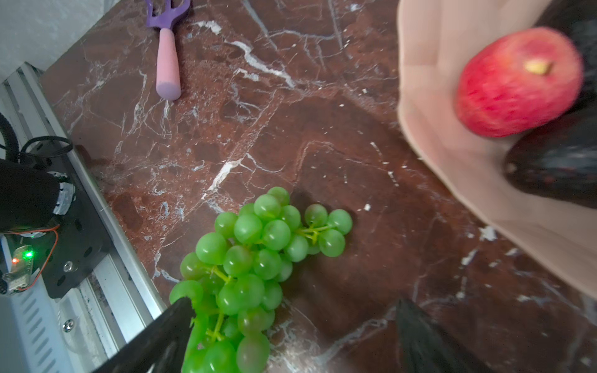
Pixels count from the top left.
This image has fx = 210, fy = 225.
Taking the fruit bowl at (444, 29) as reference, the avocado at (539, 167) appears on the right side in the photo.
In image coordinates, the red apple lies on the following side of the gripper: right.
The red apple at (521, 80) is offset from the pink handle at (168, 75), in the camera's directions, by 27.1cm to the right, 6.6cm down and 12.8cm back.
